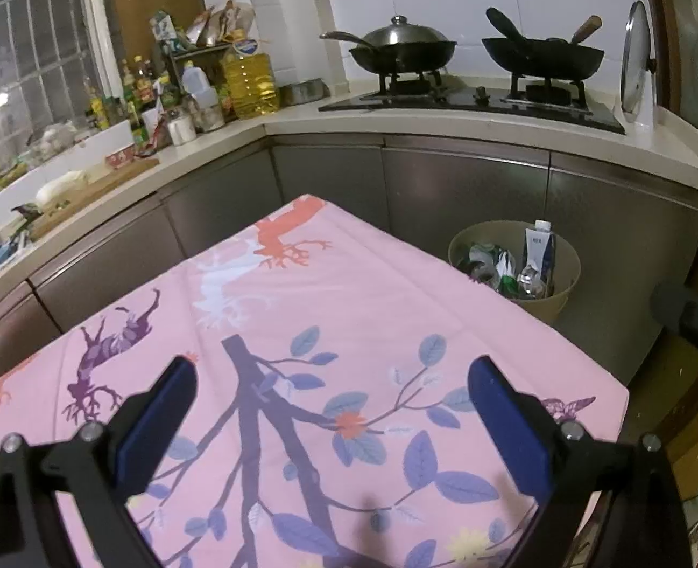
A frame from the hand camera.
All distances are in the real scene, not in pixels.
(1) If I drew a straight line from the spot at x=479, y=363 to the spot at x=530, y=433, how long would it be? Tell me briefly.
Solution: ~0.037 m
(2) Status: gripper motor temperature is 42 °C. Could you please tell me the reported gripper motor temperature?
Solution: The gripper motor temperature is 42 °C.
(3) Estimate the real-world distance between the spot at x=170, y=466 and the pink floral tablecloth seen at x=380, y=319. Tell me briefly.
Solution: Around 0.267 m.
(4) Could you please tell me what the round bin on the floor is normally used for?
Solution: Holding rubbish.
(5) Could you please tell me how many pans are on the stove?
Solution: There are two pans on the stove.
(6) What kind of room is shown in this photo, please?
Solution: The photo shows a kitchen.
